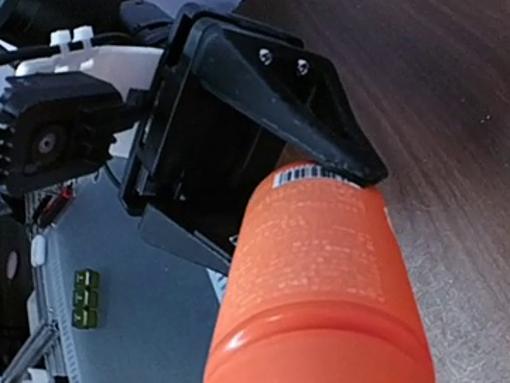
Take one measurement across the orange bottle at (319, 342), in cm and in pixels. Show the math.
Physical size ≈ 4.5 cm
Endpoints: (212, 342), (427, 342)
Size in pixels = 427 − 212 = 215 px
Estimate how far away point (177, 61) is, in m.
0.190
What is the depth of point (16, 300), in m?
2.791
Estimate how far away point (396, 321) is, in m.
0.092
